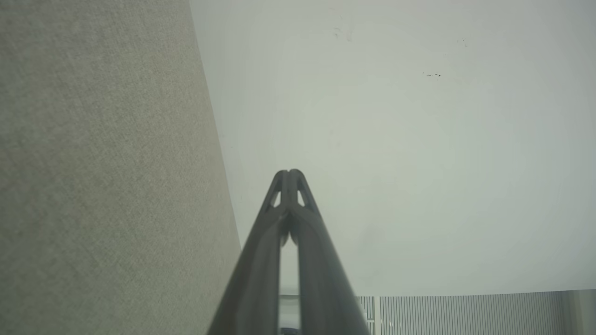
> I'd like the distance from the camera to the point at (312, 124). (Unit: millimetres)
approximately 645 mm
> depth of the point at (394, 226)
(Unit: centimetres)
approximately 88.1 cm
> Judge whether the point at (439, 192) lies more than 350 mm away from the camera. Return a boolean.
true
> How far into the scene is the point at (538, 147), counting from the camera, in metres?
approximately 0.667 m
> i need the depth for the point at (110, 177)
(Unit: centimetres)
approximately 16.1 cm
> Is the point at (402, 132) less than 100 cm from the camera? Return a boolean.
true
